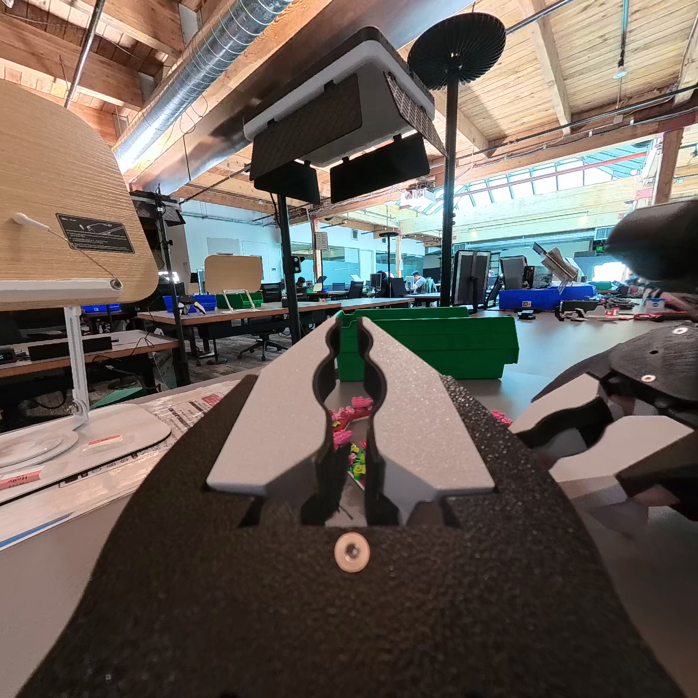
[INFO] Euclidean the surface at 385,33–the surface at 249,484: 2.76 metres
[INFO] Euclidean the surface at 513,396–the surface at 692,104: 6.52 metres
[INFO] Euclidean the surface at 629,127–the surface at 633,10: 1.99 metres
